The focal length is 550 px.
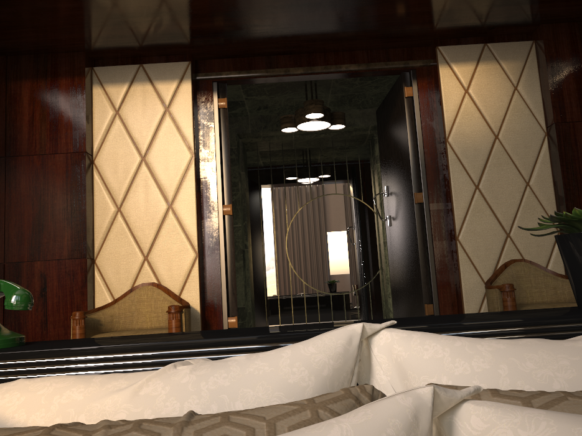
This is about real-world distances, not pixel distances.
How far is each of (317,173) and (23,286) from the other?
112 inches

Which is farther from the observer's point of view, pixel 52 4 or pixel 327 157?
pixel 327 157

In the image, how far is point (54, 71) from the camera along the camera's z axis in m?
3.24

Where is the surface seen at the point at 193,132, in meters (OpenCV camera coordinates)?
(-0.58, -0.51, 3.28)

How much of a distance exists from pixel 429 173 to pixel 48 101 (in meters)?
2.30

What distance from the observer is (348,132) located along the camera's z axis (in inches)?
198

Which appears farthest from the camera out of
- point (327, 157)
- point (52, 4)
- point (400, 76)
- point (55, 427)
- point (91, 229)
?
point (327, 157)

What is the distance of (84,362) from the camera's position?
0.93m

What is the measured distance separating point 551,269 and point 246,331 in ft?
8.64

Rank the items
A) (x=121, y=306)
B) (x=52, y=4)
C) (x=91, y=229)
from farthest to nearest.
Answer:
1. (x=91, y=229)
2. (x=121, y=306)
3. (x=52, y=4)

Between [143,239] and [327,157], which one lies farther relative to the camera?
[327,157]

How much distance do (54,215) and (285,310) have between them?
2.45 meters

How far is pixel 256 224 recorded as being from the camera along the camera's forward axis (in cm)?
513

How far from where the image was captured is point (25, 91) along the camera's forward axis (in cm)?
322

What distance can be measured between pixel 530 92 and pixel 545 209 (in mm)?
709

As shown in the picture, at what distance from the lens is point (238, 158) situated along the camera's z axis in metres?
4.93

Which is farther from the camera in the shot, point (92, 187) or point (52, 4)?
point (92, 187)

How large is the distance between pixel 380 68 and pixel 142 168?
5.20 feet

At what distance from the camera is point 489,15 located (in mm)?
3108

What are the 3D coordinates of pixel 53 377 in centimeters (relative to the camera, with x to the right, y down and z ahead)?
(-31, 21, 72)

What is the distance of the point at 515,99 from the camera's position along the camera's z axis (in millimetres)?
3280

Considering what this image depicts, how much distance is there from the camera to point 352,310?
5.02m

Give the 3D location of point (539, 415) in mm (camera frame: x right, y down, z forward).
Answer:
(162, 128, 359)
